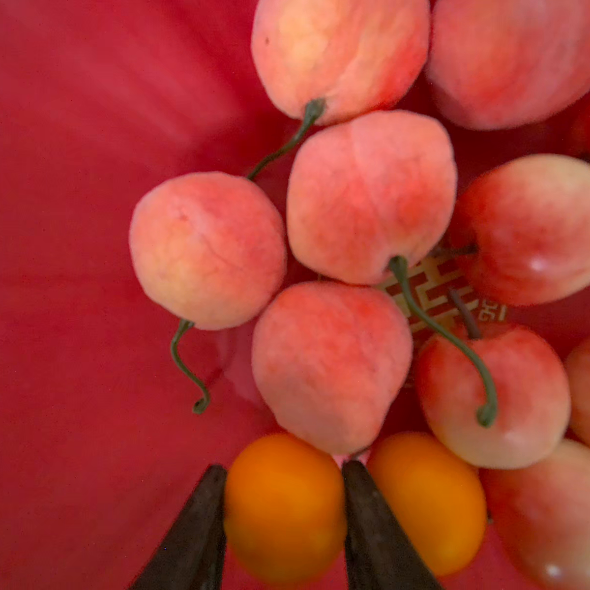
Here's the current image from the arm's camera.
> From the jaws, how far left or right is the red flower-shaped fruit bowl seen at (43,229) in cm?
Left by 7 cm
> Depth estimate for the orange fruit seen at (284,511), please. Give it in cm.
7 cm
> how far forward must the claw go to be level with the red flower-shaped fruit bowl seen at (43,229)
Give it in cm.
2 cm
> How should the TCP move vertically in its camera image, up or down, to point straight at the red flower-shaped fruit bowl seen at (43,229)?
Up
